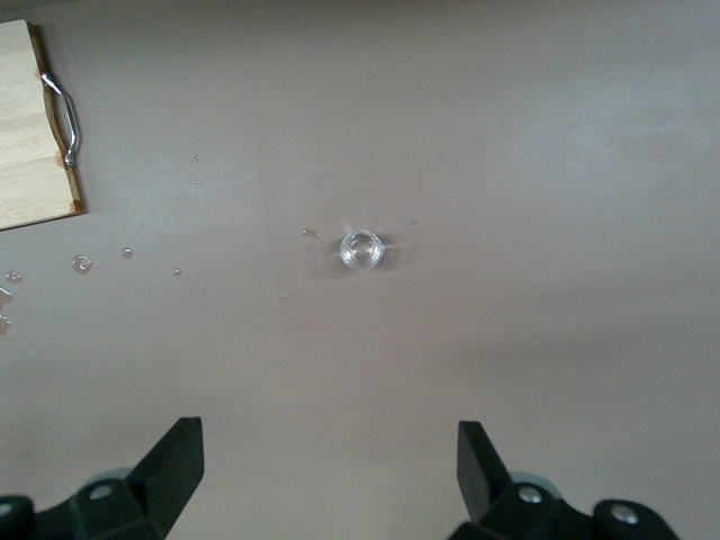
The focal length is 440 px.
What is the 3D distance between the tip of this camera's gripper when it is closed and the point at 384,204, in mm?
426

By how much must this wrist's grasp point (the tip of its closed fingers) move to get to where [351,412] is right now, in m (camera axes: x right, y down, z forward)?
(-0.005, 0.133, 0.433)

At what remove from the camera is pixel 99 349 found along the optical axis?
0.594 meters

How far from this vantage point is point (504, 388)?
58.8cm

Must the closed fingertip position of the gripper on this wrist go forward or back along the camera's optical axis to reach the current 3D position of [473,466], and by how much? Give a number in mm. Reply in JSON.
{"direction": "back", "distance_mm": 33}

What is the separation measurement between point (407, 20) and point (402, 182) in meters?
0.198

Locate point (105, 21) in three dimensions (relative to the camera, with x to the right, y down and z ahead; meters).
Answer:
(-0.323, -0.313, 0.541)

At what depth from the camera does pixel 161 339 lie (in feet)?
1.937

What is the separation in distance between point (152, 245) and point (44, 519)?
1.724 feet

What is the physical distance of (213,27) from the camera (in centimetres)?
53.9

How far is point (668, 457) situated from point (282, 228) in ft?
2.009

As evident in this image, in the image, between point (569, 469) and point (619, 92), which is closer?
point (619, 92)

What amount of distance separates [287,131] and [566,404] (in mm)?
520

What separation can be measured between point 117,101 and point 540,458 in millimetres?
737

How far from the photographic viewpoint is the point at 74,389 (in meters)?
0.602

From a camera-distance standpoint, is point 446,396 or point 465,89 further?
point 446,396

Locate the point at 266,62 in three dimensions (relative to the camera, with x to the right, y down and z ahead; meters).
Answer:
(-0.122, -0.262, 0.543)

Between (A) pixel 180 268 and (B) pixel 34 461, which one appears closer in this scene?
(A) pixel 180 268

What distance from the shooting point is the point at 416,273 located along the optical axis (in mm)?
572

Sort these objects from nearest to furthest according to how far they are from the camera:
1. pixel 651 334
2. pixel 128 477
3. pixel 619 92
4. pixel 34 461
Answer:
pixel 128 477
pixel 619 92
pixel 651 334
pixel 34 461

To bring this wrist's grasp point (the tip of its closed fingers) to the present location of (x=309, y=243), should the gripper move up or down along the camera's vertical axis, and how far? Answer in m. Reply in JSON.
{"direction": "up", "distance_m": 0.096}

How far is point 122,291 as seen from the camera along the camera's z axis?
583mm

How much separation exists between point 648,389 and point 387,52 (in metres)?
0.563

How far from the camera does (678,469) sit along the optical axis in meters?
0.597

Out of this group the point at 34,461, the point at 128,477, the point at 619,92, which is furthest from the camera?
the point at 34,461

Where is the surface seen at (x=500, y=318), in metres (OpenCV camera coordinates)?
(0.182, 0.063, 0.577)

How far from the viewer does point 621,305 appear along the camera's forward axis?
571 mm
